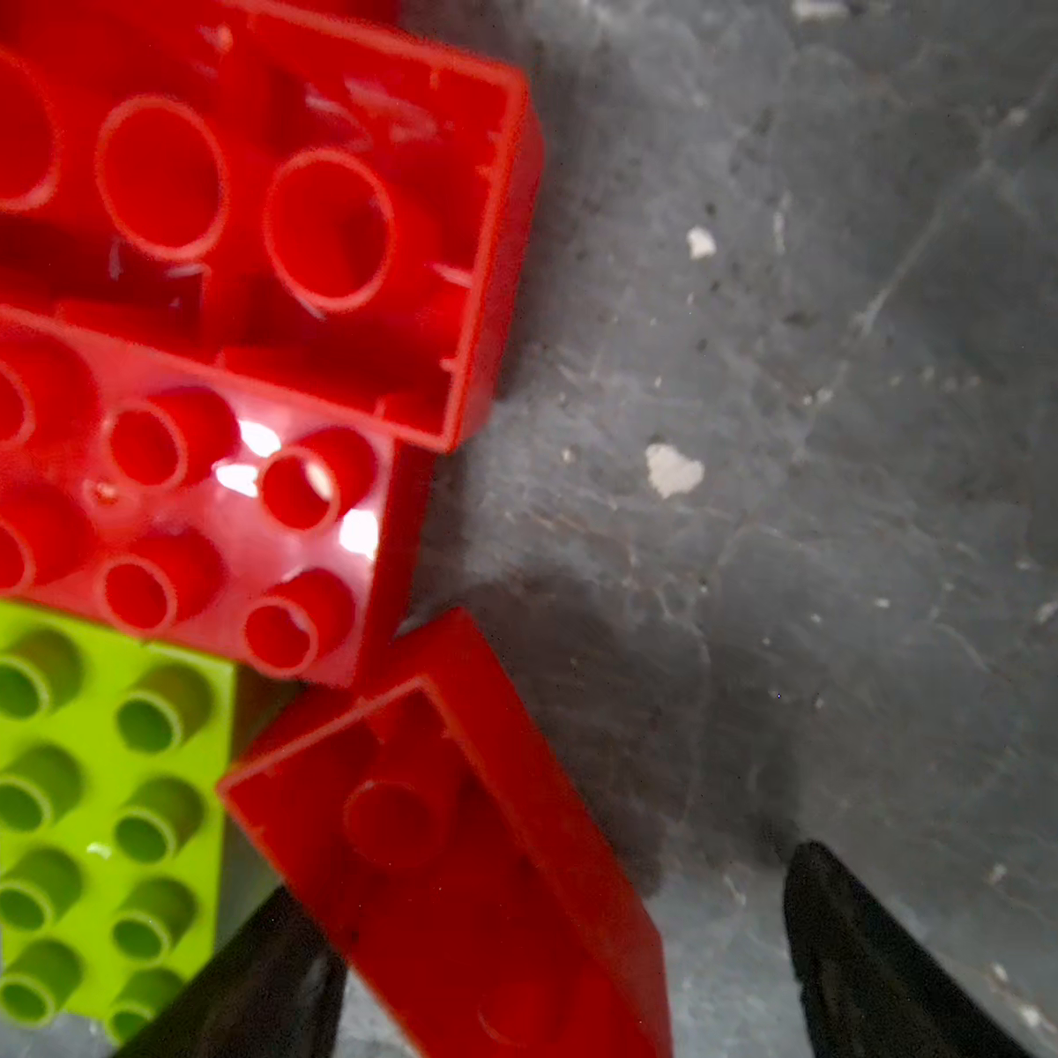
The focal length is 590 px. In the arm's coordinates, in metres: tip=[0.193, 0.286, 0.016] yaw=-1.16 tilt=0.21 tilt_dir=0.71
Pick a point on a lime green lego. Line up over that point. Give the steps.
Lime green lego: pixel (122, 721)
Going straight down, the gripper lands at: (571, 838)
Gap right in the picture ~ -0.053 m
Gap up in the picture ~ 0.033 m
Picture right, in the arm's axes = (cos(yaw), sin(yaw)) = (cos(-1.16), sin(-1.16)) = (0.399, -0.917)
Picture up, in the arm's axes = (-sin(yaw), cos(yaw)) = (0.917, 0.399)
Move = gap right * picture right + gap up * picture up = -0.053 * (0.399, -0.917) + 0.033 * (0.917, 0.399) = (0.009, 0.062) m
New position = tip + move = (0.193, 0.286) + (0.009, 0.062) = (0.202, 0.348) m
Distance to move = sqrt(0.009**2 + 0.062**2) = 0.063 m
Already lined up (within 0.02 m)? 0.063 >= 0.02, so no
